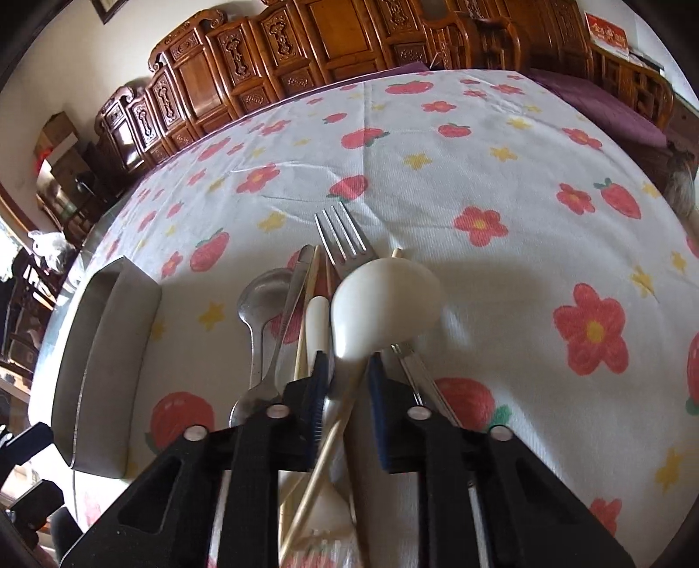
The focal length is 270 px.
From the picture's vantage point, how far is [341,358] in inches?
4.64

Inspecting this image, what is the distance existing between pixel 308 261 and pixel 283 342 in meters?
0.057

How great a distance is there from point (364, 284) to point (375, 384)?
4.7cm

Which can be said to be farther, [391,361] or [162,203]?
[162,203]

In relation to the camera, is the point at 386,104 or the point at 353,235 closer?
the point at 353,235

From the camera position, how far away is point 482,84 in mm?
290

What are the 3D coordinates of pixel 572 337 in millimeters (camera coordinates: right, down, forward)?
(118, 23, 103)

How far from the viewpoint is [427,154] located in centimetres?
21.1

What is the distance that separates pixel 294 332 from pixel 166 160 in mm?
1582

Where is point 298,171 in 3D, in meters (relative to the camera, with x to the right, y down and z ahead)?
(-0.052, -0.128, 0.255)

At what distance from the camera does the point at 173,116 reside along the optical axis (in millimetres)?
962

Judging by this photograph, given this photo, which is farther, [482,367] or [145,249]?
[145,249]

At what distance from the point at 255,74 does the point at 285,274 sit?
121.4cm

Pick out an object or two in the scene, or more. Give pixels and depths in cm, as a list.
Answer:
- white ceramic spoon [385,301]: 11.7 cm
- chopstick [336,432]: 11.2 cm

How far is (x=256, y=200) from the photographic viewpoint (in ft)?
0.818

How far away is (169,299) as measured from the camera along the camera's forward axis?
21.5 cm

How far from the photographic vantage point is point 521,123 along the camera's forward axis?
0.686 feet

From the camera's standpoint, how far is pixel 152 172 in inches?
44.54
